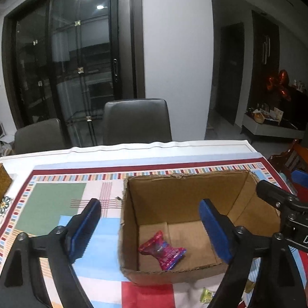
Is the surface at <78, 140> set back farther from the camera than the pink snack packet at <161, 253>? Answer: Yes.
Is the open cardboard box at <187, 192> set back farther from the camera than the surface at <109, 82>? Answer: No.
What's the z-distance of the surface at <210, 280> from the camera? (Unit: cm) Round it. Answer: 19
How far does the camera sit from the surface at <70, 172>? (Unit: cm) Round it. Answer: 45
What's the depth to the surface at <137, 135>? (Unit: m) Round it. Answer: 0.82
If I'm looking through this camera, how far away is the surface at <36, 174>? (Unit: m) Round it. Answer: 0.44
